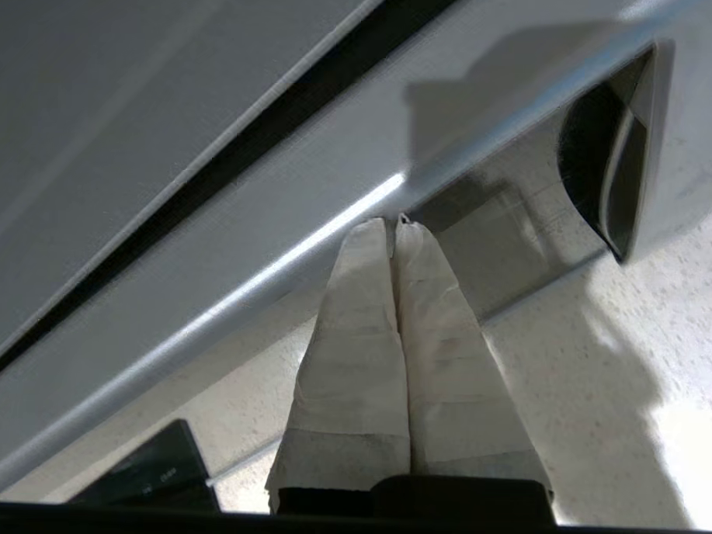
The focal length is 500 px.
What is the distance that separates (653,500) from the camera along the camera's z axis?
1.024 ft

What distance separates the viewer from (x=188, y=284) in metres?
0.141

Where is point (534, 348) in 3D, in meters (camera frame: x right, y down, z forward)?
(0.126, 0.058, 0.358)

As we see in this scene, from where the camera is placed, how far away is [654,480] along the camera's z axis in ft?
1.030

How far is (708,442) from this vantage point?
305 millimetres

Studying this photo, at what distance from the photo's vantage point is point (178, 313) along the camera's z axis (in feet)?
0.477

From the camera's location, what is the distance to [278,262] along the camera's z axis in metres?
0.134

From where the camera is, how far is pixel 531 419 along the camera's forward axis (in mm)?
352

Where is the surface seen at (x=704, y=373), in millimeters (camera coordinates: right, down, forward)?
(215, 66, 312)

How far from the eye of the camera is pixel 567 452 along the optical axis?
33.6 cm

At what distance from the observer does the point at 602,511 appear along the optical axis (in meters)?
0.324

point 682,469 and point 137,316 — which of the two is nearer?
point 137,316

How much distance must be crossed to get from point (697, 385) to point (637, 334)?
4.4 cm

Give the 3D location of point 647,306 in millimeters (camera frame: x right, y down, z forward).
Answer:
(191, 26, 331)

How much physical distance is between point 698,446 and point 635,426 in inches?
1.34

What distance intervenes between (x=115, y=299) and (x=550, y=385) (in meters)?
0.298

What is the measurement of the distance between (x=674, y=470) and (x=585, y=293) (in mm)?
120

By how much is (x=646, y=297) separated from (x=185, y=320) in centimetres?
30.5
